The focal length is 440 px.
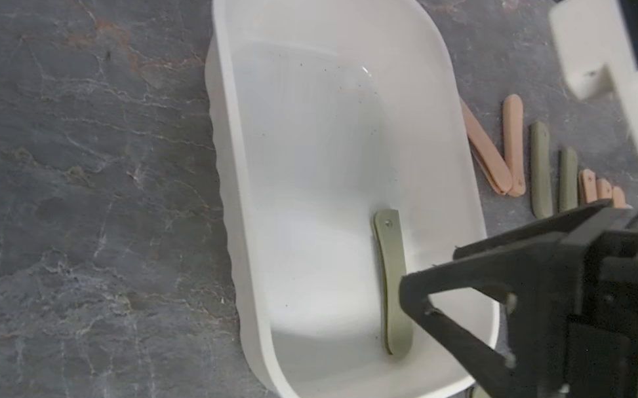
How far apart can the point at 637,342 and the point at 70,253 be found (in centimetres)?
24.2

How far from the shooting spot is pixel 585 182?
1.520 feet

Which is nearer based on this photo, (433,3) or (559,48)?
(559,48)

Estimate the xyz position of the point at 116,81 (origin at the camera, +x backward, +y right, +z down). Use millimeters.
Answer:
(-264, -112, -60)

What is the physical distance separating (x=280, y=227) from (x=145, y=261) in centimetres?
8.3

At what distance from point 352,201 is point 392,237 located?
0.039 metres

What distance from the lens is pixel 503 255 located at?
5.91 inches

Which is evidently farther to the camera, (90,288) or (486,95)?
(486,95)

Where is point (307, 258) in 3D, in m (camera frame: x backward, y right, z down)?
(-0.288, -0.007, 0.038)

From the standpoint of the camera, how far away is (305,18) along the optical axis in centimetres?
31.3

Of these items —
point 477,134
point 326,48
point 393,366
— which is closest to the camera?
point 393,366

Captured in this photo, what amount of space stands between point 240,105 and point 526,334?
22.0 centimetres

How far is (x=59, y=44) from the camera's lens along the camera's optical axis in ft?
0.838

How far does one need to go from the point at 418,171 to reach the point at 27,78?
24.7 cm

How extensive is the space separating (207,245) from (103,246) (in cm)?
5.3

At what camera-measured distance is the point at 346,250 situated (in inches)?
12.00

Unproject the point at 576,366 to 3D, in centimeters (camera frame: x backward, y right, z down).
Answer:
(-12.7, 8.1, 4.9)

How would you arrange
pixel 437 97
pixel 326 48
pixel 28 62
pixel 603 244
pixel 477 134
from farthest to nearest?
pixel 477 134 > pixel 326 48 > pixel 437 97 > pixel 28 62 > pixel 603 244

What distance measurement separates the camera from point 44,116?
241 mm

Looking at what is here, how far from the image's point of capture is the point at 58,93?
9.77 inches

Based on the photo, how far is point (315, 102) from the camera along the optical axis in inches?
12.92

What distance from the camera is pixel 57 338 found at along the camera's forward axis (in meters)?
0.215

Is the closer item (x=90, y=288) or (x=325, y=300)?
(x=90, y=288)
